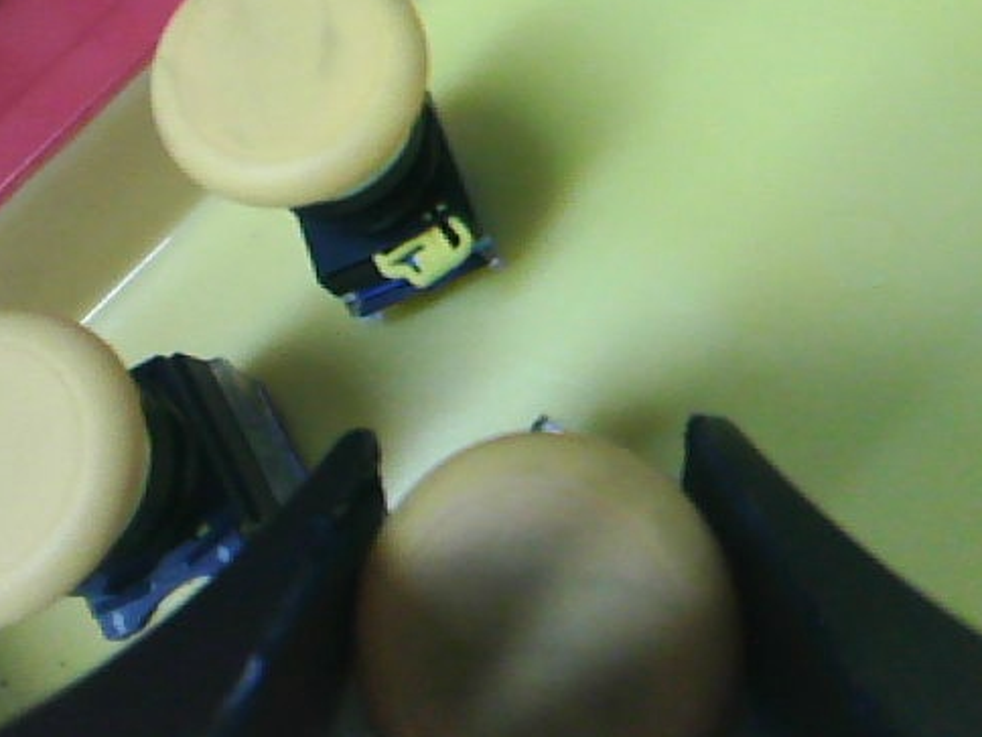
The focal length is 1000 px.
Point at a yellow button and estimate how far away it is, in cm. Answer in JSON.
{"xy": [15, 437], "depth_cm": 12.3}
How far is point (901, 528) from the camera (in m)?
0.177
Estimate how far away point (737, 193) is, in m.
0.200
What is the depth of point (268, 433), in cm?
18.5
